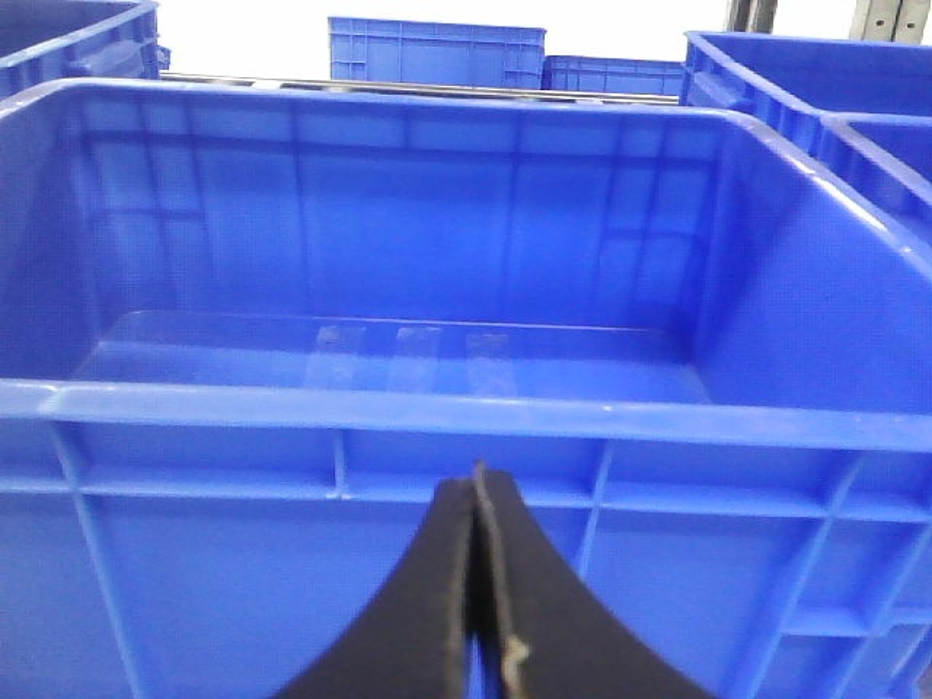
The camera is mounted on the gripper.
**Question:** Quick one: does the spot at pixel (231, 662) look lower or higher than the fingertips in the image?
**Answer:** lower

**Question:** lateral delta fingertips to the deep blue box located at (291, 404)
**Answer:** left 4.1 cm

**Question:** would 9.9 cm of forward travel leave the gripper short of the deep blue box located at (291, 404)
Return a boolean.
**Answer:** false

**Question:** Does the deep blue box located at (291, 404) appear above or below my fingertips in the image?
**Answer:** above

